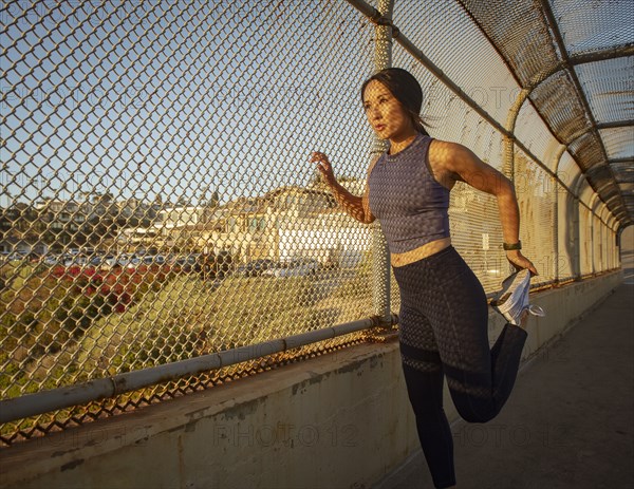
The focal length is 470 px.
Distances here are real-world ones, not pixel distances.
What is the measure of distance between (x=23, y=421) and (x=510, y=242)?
1941 millimetres

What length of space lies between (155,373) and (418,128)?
1429 mm

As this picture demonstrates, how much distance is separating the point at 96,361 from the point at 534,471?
229cm

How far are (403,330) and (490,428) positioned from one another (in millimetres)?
1637

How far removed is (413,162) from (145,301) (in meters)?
1.16

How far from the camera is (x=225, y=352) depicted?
1786mm

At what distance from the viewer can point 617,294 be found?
1673 cm

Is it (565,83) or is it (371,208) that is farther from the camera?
(565,83)

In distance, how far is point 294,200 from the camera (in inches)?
91.1

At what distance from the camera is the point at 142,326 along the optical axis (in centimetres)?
161

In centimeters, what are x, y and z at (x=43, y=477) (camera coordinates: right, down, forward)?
(-67, 58, 115)

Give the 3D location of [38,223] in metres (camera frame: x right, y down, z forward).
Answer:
(-0.78, -0.06, 1.31)

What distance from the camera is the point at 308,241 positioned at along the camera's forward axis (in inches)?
94.7

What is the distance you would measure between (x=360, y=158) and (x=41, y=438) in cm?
209

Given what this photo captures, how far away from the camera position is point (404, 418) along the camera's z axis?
106 inches

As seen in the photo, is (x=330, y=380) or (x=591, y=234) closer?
(x=330, y=380)

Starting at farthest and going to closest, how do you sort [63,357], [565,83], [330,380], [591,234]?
[591,234]
[565,83]
[330,380]
[63,357]

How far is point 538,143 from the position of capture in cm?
693

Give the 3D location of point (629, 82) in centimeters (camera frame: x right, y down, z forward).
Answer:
(431, -223, 645)

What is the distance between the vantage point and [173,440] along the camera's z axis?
1.45m

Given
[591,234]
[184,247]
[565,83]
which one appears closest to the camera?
[184,247]

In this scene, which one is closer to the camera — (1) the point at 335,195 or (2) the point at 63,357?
(2) the point at 63,357

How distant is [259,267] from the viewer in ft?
6.92
